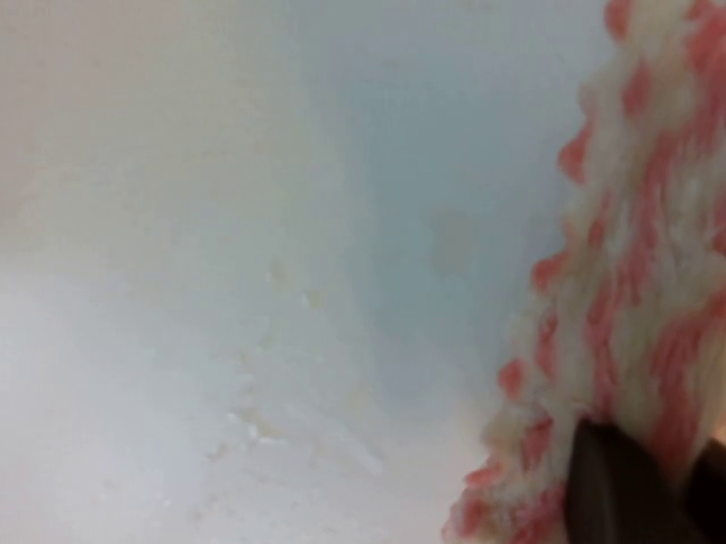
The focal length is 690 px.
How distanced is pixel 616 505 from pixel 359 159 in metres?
0.10

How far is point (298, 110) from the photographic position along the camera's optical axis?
0.16 m

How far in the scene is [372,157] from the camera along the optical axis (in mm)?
159

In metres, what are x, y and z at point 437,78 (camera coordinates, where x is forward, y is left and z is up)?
(0.154, -0.016, 0.043)

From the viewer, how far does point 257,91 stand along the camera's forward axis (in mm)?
159

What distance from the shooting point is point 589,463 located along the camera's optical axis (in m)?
0.11

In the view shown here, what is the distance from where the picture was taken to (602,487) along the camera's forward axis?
9.7 centimetres

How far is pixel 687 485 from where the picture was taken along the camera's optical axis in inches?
3.82

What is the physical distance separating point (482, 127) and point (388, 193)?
0.03 meters

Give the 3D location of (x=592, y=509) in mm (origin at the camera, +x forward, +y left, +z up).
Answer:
(104, -34, -36)

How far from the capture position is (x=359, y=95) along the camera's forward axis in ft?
0.51

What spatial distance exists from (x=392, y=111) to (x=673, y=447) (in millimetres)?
91

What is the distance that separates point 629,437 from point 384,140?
8.3 cm

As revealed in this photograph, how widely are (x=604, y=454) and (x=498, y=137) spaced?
0.08m

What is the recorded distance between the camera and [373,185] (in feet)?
0.52

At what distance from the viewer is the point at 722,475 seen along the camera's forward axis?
0.09 meters

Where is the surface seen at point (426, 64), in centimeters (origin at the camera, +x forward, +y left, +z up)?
(15.4, -1.4, 4.6)

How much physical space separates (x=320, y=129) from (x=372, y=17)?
0.087 feet
